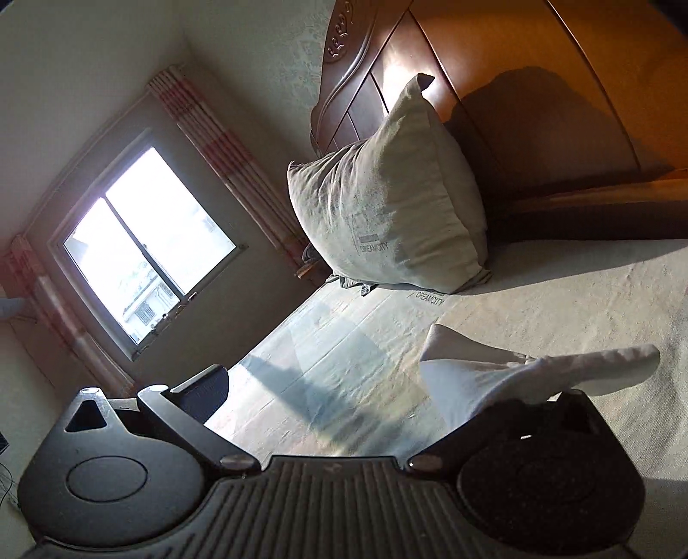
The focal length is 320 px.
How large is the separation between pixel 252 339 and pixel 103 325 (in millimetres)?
1365

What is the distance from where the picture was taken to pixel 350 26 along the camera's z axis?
0.60 meters

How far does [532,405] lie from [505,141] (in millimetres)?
471

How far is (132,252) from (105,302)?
518 mm

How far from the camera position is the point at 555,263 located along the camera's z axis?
0.37 metres

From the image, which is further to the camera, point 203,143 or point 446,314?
point 203,143

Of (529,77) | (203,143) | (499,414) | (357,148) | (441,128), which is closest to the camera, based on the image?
(499,414)

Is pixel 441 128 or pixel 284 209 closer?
pixel 441 128

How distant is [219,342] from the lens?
2.38 metres

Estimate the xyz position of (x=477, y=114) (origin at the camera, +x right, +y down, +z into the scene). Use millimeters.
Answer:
(232, -291, 416)

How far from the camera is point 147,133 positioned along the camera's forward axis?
2154 mm

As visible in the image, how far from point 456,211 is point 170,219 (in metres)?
2.49

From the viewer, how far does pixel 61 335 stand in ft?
6.61

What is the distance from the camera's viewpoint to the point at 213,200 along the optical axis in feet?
7.66

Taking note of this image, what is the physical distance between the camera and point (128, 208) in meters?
2.28

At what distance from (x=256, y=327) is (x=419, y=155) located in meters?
2.13

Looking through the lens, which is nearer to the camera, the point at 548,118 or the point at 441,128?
the point at 548,118

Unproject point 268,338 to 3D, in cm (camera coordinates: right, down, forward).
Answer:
(-28.9, 19.2, 143.9)

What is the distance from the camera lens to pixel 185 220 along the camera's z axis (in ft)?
7.83

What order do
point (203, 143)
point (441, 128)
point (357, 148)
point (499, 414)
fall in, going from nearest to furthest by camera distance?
1. point (499, 414)
2. point (441, 128)
3. point (357, 148)
4. point (203, 143)

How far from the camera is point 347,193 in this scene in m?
0.63

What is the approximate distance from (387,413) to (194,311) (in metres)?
2.27

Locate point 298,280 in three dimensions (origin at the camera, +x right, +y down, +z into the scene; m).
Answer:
(-0.257, -0.120, 2.414)
